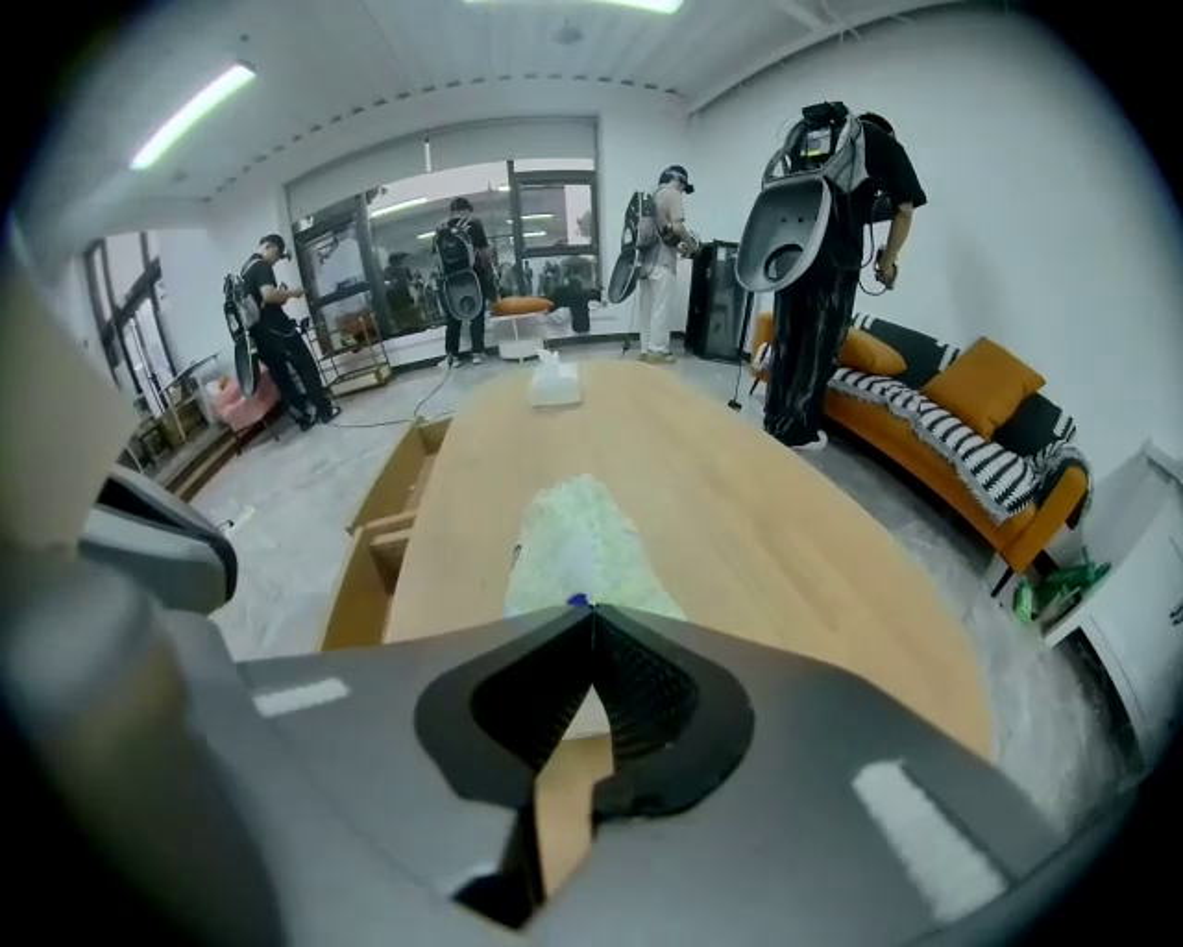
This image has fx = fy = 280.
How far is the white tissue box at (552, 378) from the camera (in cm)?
49.0
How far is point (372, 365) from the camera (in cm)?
238.6
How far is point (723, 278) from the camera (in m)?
1.905
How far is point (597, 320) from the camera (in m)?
2.875
